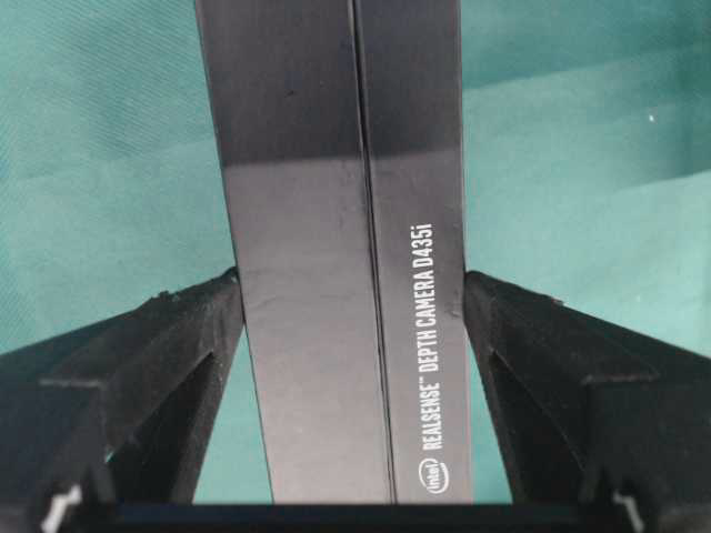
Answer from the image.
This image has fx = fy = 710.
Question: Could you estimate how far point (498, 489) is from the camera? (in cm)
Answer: 31.9 cm

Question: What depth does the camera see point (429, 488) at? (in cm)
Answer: 17.5 cm

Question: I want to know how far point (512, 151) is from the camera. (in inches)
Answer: 9.8 in

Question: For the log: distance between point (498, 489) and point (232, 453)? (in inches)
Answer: 4.8 in

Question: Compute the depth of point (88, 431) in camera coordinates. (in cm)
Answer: 9.2 cm

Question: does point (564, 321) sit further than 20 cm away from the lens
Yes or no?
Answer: no

